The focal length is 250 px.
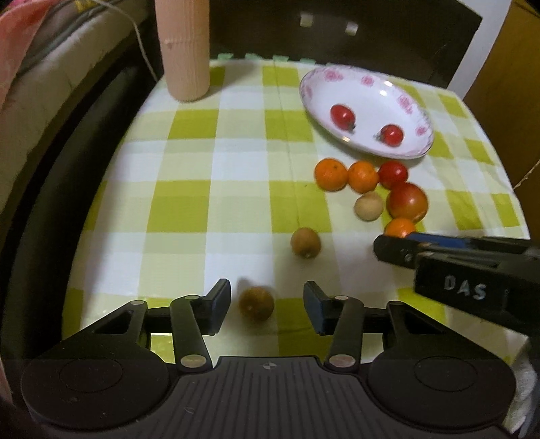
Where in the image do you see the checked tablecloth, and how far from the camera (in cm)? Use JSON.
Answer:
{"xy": [202, 188], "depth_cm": 22.6}

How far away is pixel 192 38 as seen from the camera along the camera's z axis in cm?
20.2

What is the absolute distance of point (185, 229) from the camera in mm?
206

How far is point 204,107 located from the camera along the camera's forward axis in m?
0.279

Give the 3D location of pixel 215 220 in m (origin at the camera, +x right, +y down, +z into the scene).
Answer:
(-0.046, -0.007, 0.213)

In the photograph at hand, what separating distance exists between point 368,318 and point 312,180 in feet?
0.572

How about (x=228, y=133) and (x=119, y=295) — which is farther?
(x=228, y=133)

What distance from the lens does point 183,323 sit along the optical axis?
8.1 cm

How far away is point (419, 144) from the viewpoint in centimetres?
25.8

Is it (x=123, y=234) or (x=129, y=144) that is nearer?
(x=123, y=234)

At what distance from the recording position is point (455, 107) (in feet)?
1.118

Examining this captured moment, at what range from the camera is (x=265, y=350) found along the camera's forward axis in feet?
0.558

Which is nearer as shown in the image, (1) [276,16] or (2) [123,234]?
(2) [123,234]

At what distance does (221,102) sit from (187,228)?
0.177m

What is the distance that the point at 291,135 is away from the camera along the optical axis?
269mm

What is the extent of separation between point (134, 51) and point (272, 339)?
406mm

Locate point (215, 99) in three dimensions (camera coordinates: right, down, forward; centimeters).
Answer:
(-6.9, -16.5, 28.8)

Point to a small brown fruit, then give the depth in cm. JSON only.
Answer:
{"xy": [256, 303], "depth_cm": 17.4}

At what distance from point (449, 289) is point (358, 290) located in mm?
114
